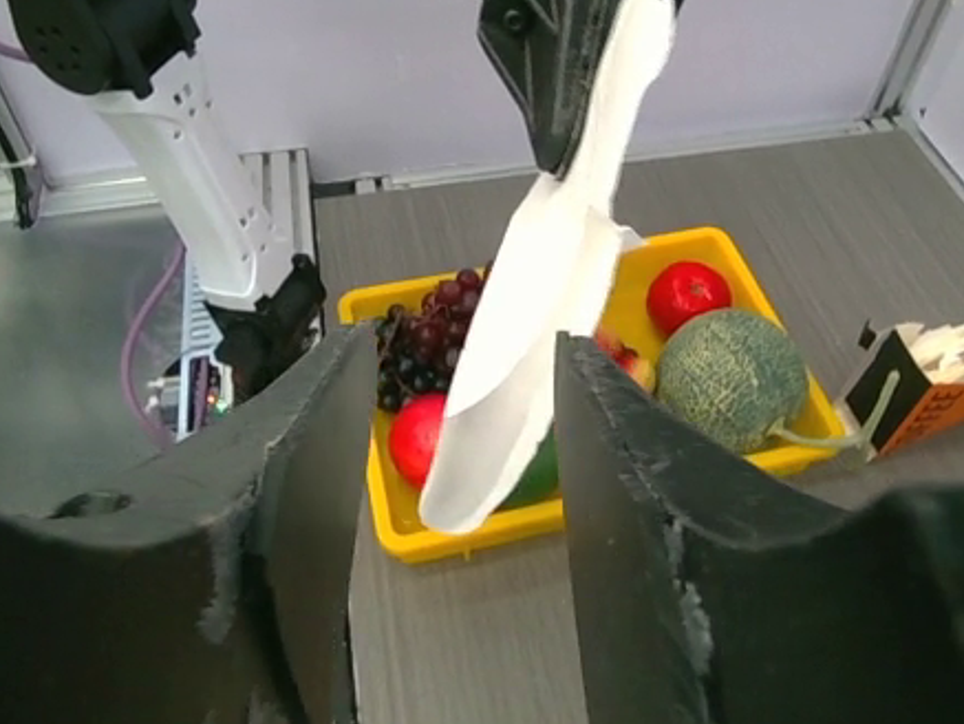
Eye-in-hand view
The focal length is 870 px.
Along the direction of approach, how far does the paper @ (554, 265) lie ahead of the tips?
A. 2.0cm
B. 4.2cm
B. 4.2cm
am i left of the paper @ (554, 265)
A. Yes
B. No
A. Yes
